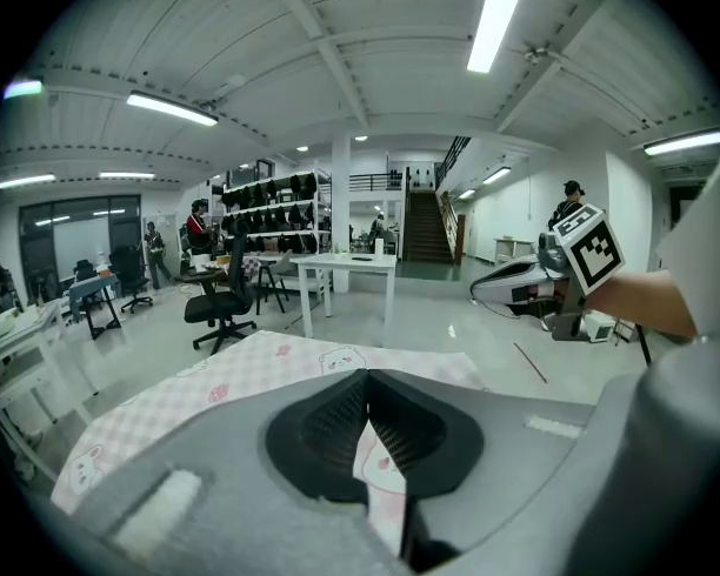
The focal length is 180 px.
Tell me whether pixel 458,296 is closer to the camera than pixel 347,359.
No
More than 3 m between the camera and pixel 459,322?
No
Who's closer to the camera, pixel 252,238 or pixel 264,353?
Pixel 264,353
How far away does pixel 501,165 sit from the point where this was shot? I need it in meters.
Approximately 2.77 m
How far into the scene is pixel 362,325, counting from the camera? I need it in meters.
Approximately 1.92 m
Calculate the distance from pixel 264,353 to pixel 347,359. I need it in meters.
Approximately 0.19 m
Distance of pixel 458,296 relative to pixel 459,322? I need it in meters.
Approximately 0.96 m
